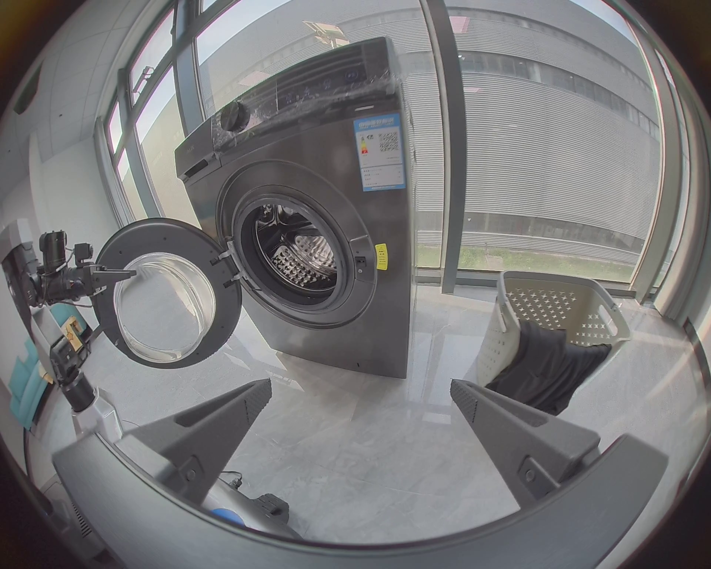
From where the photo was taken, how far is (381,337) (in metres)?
0.502

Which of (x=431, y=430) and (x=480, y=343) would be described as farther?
(x=480, y=343)

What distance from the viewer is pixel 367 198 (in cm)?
29.8

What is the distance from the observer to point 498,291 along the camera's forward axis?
1.427 ft

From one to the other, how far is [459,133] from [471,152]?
0.598 ft

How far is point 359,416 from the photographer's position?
545 mm

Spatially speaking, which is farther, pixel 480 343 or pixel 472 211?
pixel 472 211

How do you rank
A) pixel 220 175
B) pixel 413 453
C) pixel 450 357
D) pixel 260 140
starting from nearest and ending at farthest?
pixel 260 140, pixel 220 175, pixel 413 453, pixel 450 357

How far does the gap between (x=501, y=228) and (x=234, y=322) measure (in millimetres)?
1215

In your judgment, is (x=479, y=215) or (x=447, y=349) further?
(x=479, y=215)

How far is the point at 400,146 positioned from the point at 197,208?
551 mm

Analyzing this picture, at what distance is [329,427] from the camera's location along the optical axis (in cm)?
52.6

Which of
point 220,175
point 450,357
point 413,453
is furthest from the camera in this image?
point 450,357

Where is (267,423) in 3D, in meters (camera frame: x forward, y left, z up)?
(0.546, 0.309, -0.490)

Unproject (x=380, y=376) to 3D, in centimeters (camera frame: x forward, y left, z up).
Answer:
(65.1, -9.1, -33.6)

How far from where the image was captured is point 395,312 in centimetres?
43.3

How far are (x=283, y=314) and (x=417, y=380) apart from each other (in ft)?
1.667

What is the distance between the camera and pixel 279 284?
1.916ft

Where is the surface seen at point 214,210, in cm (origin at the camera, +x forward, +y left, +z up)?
(41.7, 36.9, 19.3)

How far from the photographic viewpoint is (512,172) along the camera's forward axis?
63.3 centimetres

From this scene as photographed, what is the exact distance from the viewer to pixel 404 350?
51.2 centimetres

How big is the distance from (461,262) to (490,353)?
0.626 meters

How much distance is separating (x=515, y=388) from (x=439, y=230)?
2.585 feet
